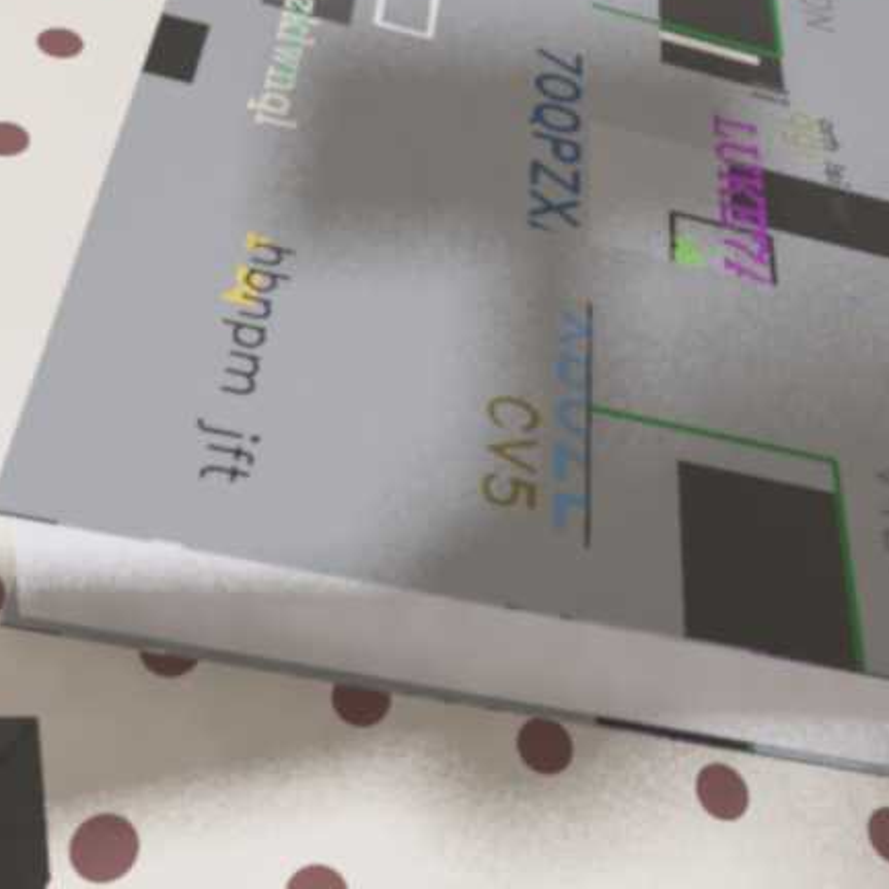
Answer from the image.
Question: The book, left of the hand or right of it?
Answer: Right

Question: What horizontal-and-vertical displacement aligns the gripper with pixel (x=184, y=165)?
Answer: 41 mm to the left, 64 mm up

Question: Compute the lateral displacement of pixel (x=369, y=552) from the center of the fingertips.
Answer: 13 mm to the left

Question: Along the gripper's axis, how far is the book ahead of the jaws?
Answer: 55 mm

